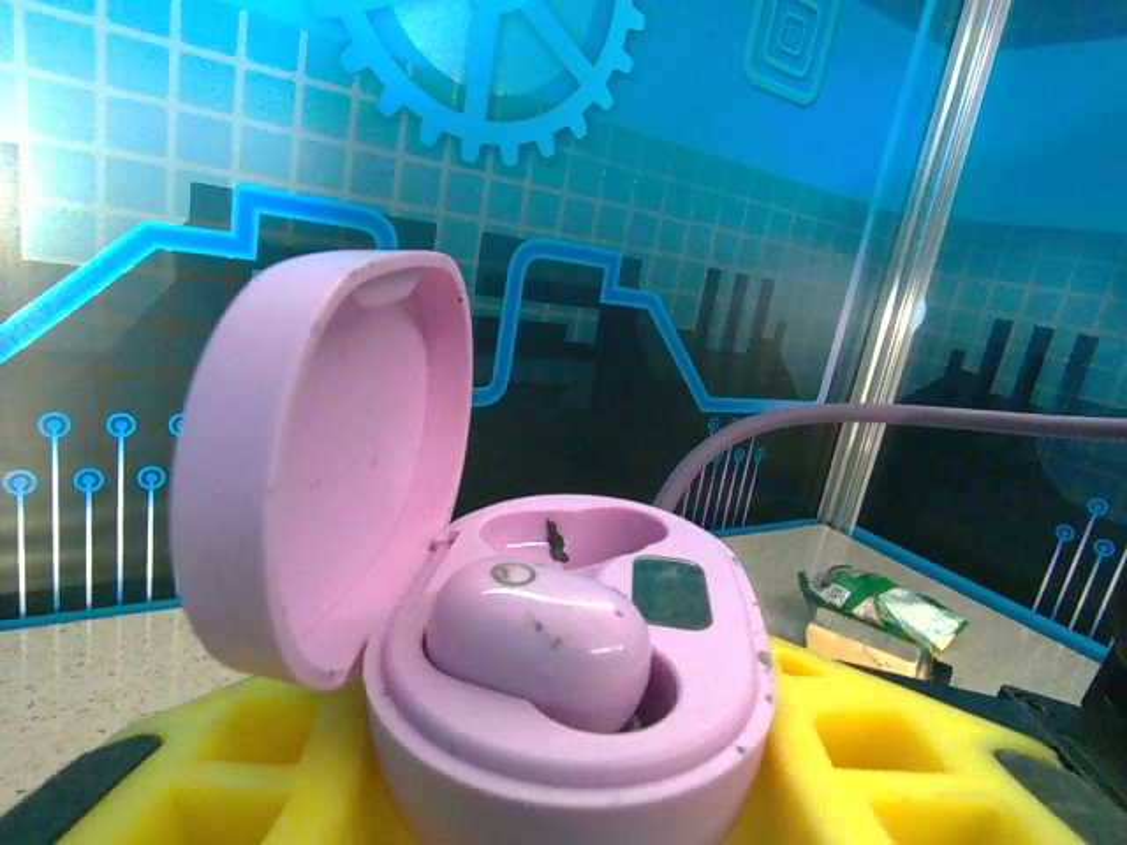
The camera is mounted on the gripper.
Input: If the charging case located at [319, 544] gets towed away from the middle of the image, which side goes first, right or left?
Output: Left.
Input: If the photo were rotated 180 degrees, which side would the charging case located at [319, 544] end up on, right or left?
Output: Right.
